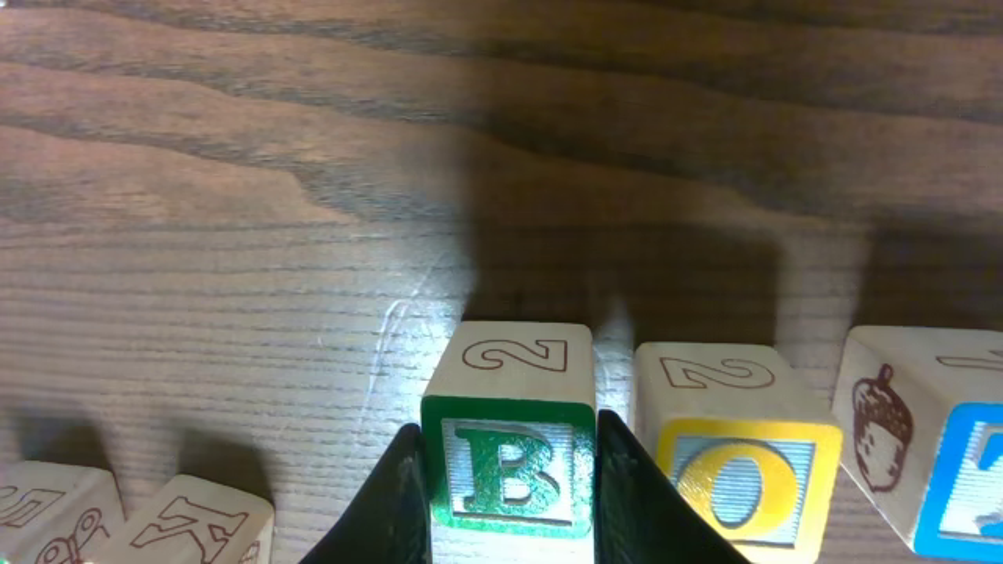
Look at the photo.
Please, the length of the cube at (510, 392)? In cm, please. Digits only. -> 4.0
For a 1 cm opening, is the cube at (510, 392) narrow enough? -> No
